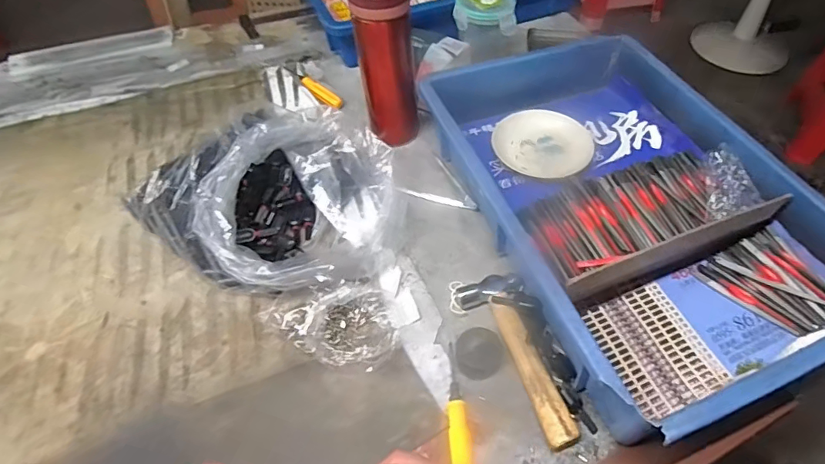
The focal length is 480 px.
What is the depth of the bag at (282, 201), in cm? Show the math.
Edge pixels: (126, 206), (401, 206)
Real span ≈ 27.5 cm
Span in pixels = 401 − 126 = 275 px
Depth = focal length × real span ÷ span in pixels = 480 × 27.5 ÷ 275 = 48.0 cm
